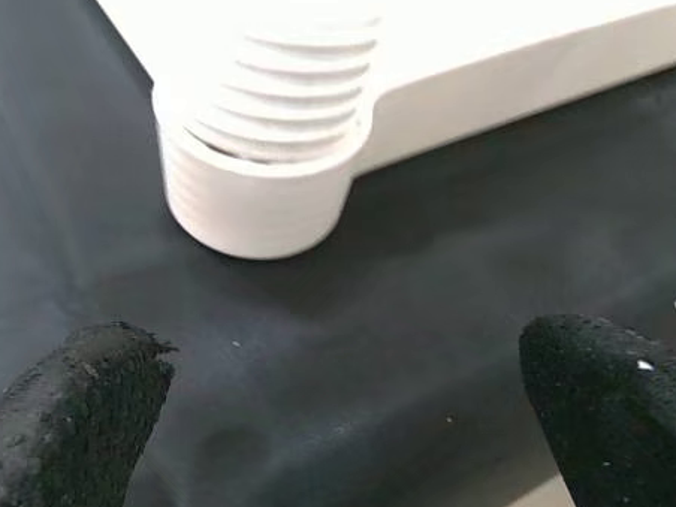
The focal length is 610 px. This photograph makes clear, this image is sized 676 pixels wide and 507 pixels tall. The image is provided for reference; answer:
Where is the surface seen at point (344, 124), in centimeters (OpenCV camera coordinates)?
(0.1, -3.2, 15.5)

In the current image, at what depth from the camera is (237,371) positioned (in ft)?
0.530

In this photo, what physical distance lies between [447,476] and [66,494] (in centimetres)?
13.2

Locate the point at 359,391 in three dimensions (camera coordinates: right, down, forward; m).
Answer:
(0.006, 0.038, 0.165)

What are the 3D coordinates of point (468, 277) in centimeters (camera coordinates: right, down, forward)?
(4.1, 0.8, 19.8)

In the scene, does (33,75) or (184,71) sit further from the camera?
(33,75)

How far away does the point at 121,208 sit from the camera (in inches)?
7.37

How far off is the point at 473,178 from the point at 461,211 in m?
0.018

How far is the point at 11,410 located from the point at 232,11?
92mm

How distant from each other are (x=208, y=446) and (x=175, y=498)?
1.5 centimetres

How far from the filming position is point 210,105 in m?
0.149

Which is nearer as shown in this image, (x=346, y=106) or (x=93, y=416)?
(x=93, y=416)

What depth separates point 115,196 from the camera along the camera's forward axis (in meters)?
0.190

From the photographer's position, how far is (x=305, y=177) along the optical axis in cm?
15.9

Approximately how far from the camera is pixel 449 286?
0.194 metres

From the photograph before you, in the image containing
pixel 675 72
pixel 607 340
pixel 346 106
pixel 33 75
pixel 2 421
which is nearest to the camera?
pixel 2 421

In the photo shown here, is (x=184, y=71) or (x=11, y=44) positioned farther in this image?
(x=11, y=44)

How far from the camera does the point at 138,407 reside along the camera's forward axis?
0.288ft

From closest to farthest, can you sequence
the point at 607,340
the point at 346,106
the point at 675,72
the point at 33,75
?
1. the point at 607,340
2. the point at 346,106
3. the point at 33,75
4. the point at 675,72

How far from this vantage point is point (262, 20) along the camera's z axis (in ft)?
0.409

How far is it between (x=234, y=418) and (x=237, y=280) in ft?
0.142

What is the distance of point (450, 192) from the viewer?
221 mm

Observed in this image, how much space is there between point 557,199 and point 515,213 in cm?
2.0
